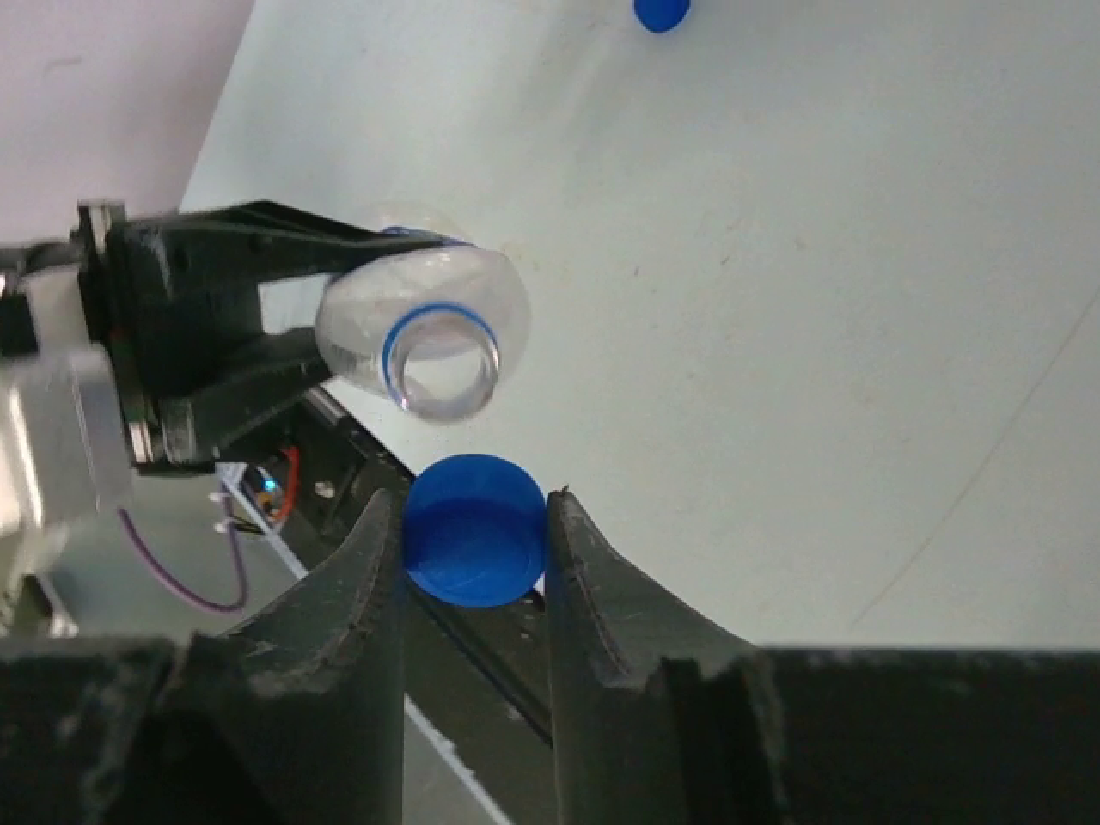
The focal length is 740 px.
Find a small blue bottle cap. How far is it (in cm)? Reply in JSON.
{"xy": [475, 531], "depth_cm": 13.3}
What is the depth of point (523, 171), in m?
0.47
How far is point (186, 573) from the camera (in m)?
0.68
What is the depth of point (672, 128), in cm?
41.1
